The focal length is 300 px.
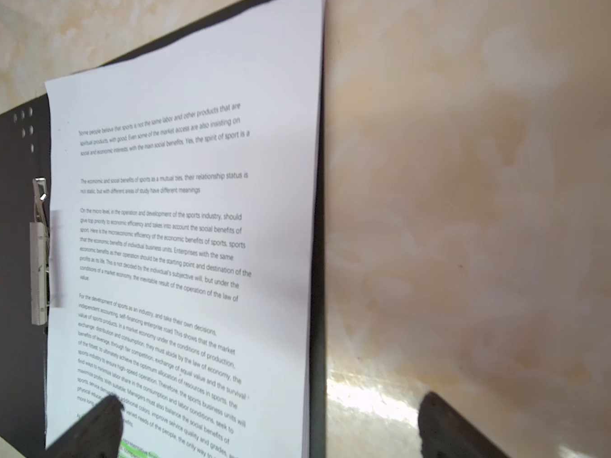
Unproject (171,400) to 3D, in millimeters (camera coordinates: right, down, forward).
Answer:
(-79, 94, 166)

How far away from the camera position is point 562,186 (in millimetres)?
105

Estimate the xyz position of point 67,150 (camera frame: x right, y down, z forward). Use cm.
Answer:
(-17.2, -5.3, 20.1)

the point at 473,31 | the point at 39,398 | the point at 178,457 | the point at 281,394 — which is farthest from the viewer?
the point at 39,398

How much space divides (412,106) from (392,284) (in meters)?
0.064

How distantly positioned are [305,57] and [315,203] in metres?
0.059

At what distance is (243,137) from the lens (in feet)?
0.478

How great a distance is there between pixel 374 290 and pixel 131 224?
0.488ft

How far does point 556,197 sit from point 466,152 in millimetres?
29

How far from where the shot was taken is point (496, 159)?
111mm

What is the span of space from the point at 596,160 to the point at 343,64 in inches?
3.48

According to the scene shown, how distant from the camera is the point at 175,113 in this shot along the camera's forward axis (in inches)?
6.46

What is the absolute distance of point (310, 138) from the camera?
0.133 meters

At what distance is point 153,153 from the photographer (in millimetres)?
171

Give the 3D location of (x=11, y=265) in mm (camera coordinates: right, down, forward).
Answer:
(-280, 32, 254)

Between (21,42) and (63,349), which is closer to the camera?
(63,349)

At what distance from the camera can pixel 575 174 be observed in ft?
0.341

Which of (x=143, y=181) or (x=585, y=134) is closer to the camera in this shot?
(x=585, y=134)

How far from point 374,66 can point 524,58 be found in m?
0.048

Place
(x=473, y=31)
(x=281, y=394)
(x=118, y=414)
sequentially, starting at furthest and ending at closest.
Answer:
(x=281, y=394) → (x=473, y=31) → (x=118, y=414)

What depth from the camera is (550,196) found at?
0.348 ft

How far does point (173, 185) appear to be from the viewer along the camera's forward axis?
6.47 inches

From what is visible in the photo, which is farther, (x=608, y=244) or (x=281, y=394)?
(x=281, y=394)
